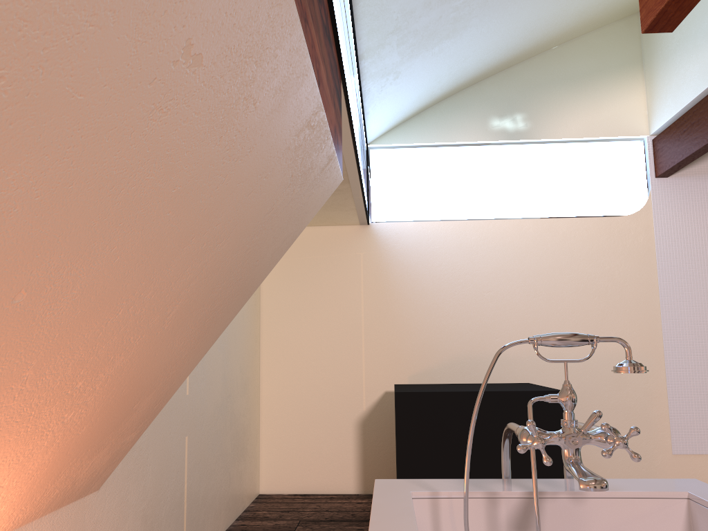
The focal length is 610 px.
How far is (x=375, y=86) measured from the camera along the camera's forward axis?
3.73 meters

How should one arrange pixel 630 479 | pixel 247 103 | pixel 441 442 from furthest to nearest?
pixel 441 442 > pixel 630 479 > pixel 247 103

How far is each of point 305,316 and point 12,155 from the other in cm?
375

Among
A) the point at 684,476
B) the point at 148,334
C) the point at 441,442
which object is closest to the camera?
the point at 148,334

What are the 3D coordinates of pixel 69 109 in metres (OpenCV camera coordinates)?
(-0.34, -0.21, 0.72)

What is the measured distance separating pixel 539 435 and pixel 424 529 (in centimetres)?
38

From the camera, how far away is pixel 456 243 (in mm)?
4429

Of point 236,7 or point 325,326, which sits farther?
point 325,326

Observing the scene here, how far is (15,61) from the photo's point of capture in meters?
0.62

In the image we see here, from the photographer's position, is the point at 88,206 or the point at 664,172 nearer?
the point at 88,206

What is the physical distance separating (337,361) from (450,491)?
9.72 ft

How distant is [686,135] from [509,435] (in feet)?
10.7

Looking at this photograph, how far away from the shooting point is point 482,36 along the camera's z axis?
3.89 metres

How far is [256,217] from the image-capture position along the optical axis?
1.53 meters

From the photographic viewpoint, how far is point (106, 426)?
1.62 meters

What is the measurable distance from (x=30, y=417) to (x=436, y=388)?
8.37 ft

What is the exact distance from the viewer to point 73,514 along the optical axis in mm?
1819

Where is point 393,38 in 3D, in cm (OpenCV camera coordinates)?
(21, -136, 330)

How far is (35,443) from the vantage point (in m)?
1.29

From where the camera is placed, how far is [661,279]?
4308 millimetres

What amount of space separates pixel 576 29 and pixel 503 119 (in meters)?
0.83

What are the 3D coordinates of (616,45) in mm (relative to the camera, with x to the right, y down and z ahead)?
(1973, -1835, 4606)

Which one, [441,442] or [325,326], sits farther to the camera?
[325,326]
